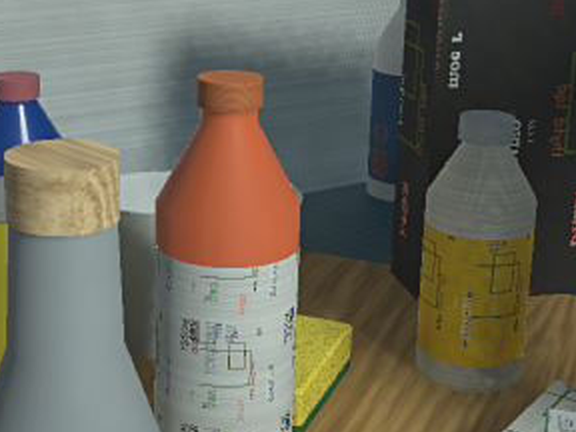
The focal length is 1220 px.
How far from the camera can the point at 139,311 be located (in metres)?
0.71

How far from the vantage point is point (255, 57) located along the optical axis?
1.22 m

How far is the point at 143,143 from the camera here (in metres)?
1.17

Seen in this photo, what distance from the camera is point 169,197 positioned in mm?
554

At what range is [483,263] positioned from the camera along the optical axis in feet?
2.23
